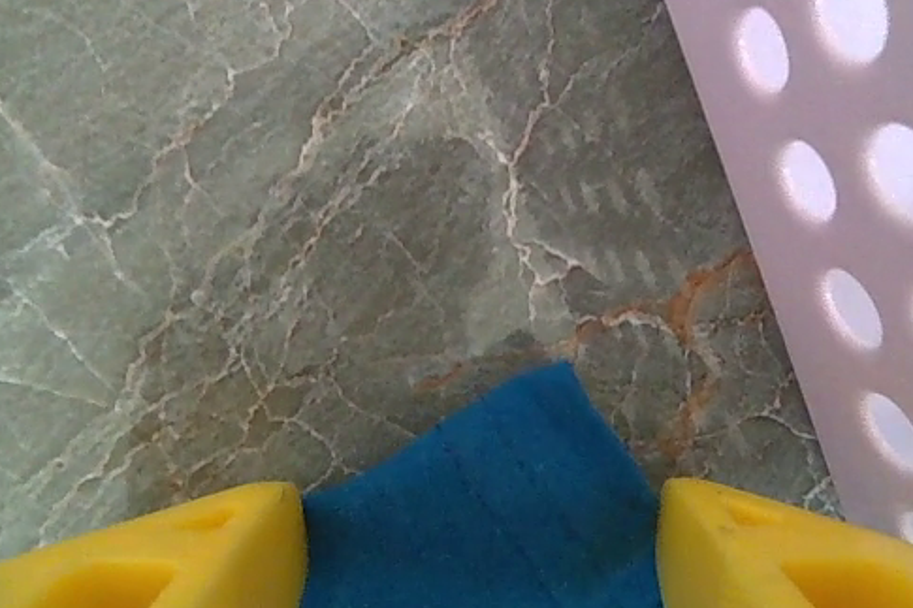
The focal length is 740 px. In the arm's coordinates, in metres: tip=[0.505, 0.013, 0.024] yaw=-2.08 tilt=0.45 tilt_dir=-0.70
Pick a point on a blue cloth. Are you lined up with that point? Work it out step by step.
Blue cloth: at (482, 563)
Where the gripper would land: (477, 505)
Gap right in the image ≈ 0.001 m
Gap up in the image ≈ -0.008 m
Image right, in the arm's axes = (cos(yaw), sin(yaw)) = (cos(-2.08), sin(-2.08)) = (-0.487, -0.873)
Image up, in the arm's axes = (-sin(yaw), cos(yaw)) = (0.873, -0.487)
Move = gap right × image right + gap up × image up = 0.001 × (-0.487, -0.873) + (-0.008) × (0.873, -0.487) = (-0.007, 0.003) m
New position = tip + move = (0.505, 0.013) + (-0.007, 0.003) = (0.498, 0.016) m
Distance to move = √((-0.007)² + 0.003²) = 0.008 m
Lined up (within 0.02 m)? 0.008 < 0.02, so yes
